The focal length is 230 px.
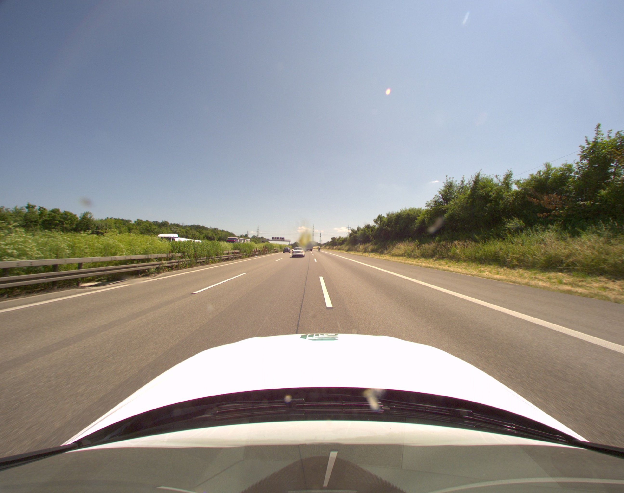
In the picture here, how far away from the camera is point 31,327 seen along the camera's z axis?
4.67 metres

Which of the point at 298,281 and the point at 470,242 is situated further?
the point at 470,242

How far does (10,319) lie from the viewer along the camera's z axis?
17.5 feet

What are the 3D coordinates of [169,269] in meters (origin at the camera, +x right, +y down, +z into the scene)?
(-9.23, 1.54, 14.67)

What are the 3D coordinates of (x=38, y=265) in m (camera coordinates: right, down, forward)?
(-9.09, 0.67, 7.63)

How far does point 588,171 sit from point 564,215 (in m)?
2.56

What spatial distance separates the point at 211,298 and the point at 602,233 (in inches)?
653

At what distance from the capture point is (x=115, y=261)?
36.8ft

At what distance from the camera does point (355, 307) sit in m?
5.86

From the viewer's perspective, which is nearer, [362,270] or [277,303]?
[277,303]

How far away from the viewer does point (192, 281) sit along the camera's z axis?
10.9 meters

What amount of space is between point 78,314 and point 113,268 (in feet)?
19.0

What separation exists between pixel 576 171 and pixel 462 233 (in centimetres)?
887

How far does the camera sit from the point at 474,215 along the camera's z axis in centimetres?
2056

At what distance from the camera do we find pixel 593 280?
895 cm

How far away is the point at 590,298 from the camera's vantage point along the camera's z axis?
21.2ft

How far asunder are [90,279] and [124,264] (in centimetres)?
168

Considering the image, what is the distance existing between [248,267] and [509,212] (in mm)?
20693

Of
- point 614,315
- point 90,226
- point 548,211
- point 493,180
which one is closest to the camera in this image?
point 614,315

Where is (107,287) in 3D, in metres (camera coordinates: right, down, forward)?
(-8.59, 1.70, 9.61)

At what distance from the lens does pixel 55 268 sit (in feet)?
27.6

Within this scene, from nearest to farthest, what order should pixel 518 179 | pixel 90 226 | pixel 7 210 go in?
pixel 518 179, pixel 7 210, pixel 90 226

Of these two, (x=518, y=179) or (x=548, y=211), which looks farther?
(x=518, y=179)
